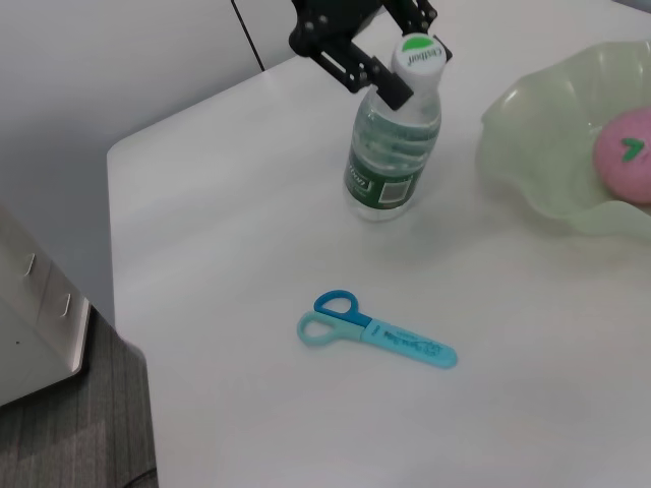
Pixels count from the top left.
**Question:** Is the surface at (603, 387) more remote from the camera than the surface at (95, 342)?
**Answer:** no

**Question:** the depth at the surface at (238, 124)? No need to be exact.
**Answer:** 75 centimetres

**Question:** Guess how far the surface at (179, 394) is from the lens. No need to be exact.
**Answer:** 45 centimetres

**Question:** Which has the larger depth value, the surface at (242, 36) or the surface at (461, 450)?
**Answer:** the surface at (242, 36)

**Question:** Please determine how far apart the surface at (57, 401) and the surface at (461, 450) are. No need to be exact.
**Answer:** 156 centimetres

